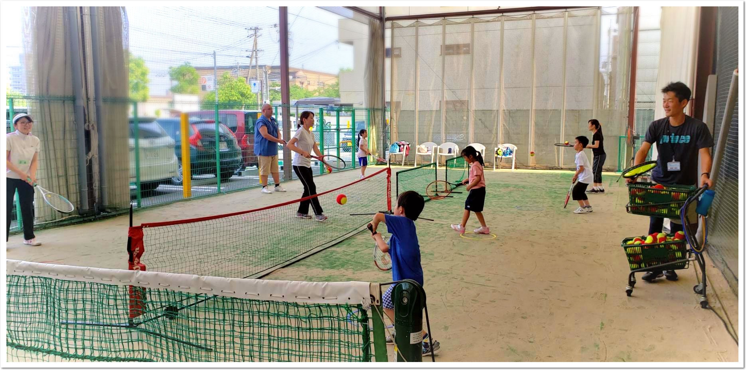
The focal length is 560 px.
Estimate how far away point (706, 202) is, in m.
4.55
